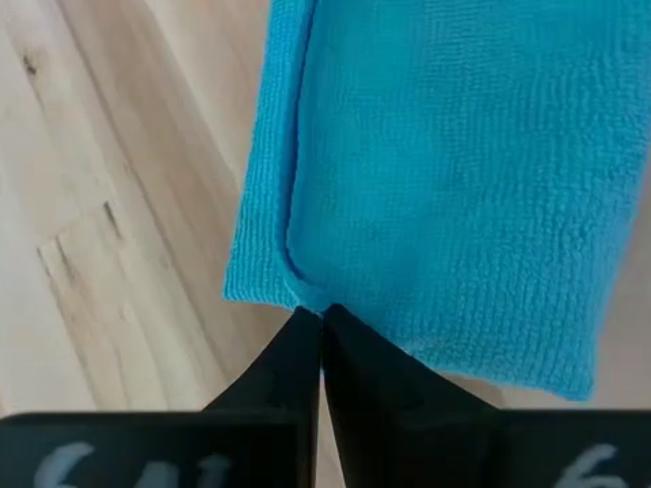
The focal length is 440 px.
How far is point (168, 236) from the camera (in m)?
0.157
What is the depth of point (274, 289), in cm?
12.6
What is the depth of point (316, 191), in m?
0.131
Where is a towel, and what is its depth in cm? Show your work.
Pixel: (457, 110)
Opposite edges: (254, 134), (636, 202)
Size in the image = √((636 − 254)² + (202 − 134)²) = 388 px
Real size ≈ 10.3 cm
Depth = focal length × real size / size in the image = 440 × 10.3 / 388 = 11.7 cm
